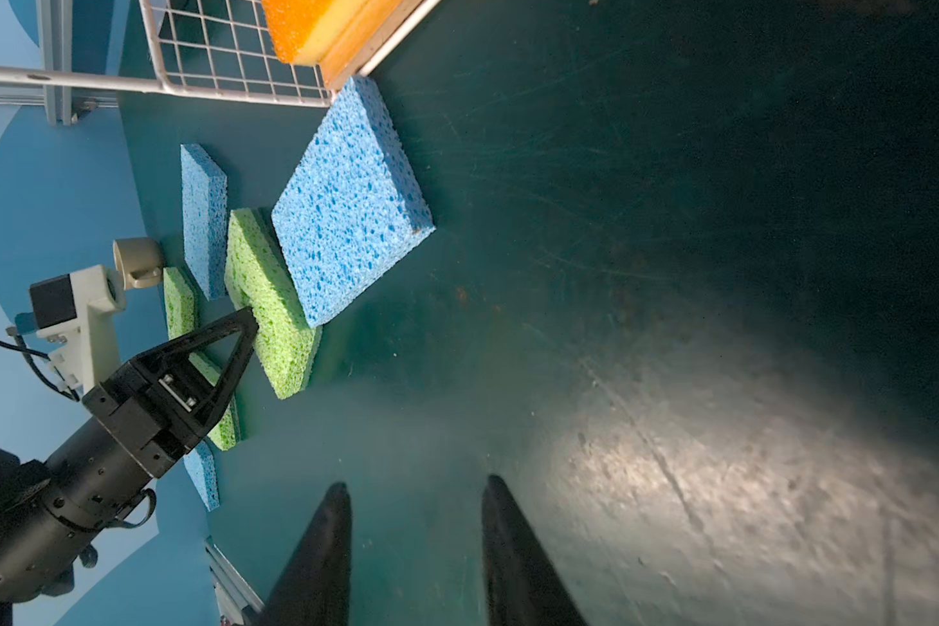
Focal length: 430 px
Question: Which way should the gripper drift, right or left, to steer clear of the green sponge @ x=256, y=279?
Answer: Right.

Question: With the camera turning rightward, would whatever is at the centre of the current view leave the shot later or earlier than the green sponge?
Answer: Later.

